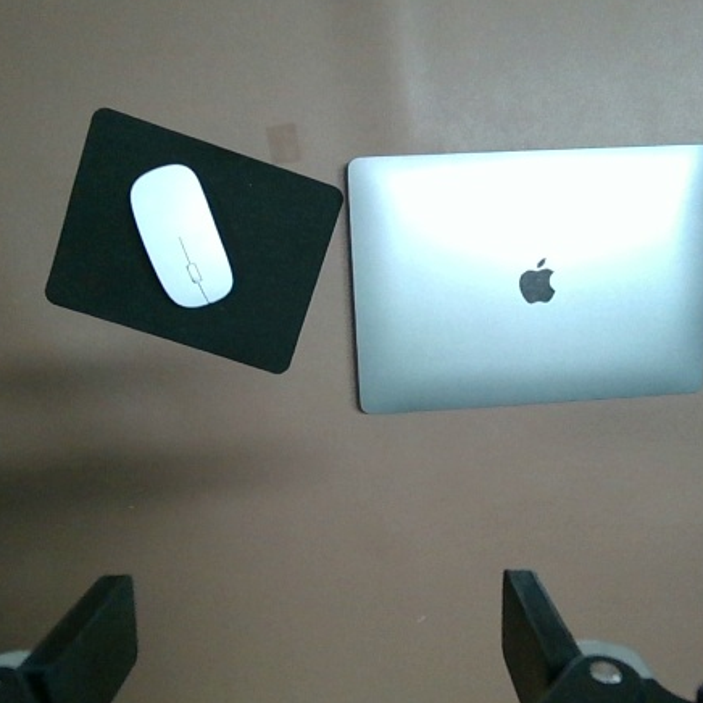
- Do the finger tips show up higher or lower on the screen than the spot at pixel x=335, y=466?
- lower
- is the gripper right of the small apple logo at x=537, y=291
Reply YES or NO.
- NO
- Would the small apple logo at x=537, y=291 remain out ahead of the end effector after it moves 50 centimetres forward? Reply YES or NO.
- NO
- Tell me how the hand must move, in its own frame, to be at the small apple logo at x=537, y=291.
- right by 15.7 centimetres, up by 8.0 centimetres and forward by 36.6 centimetres
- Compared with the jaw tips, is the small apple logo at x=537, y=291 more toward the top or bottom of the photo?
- top
